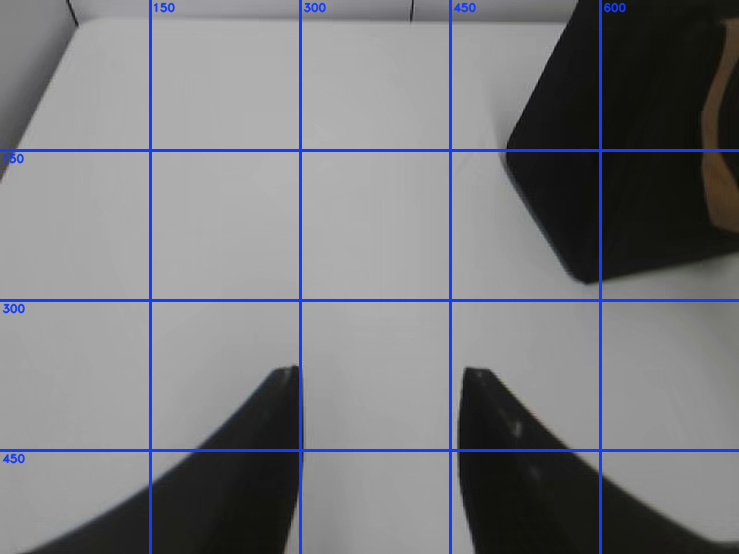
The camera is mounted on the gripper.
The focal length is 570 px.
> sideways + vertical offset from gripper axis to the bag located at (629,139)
Go 16.6 centimeters to the right and 1.4 centimeters up.
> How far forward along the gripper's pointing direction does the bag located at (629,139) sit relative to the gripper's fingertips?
Still 28.0 centimeters.
